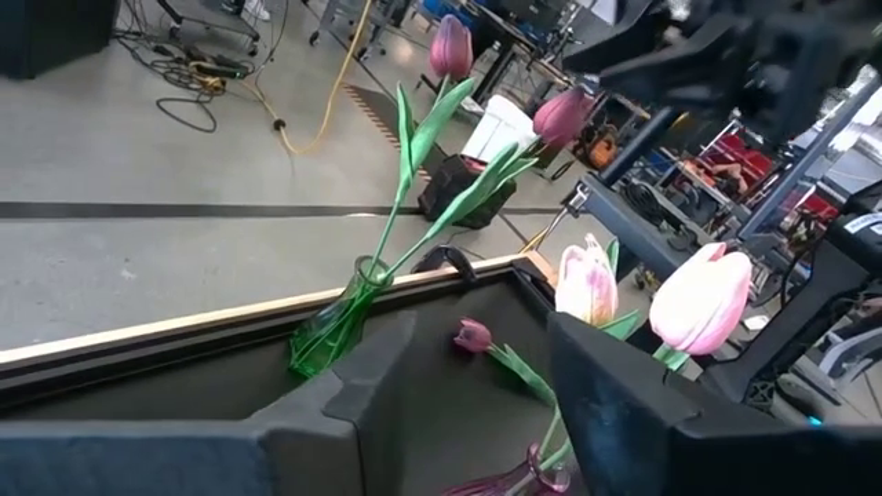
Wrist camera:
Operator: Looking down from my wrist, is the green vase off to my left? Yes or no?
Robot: yes
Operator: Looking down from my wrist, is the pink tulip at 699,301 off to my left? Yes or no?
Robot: no
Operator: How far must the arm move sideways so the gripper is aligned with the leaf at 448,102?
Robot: About 0.8 centimetres left.
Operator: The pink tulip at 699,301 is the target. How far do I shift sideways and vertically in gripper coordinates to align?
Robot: You'd move 9.0 centimetres right and 2.2 centimetres down.
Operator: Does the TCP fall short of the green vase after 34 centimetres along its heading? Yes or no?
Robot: no
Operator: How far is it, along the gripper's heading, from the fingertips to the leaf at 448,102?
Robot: Approx. 27.4 centimetres.
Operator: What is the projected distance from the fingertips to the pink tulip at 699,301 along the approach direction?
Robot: Close to 6.2 centimetres.
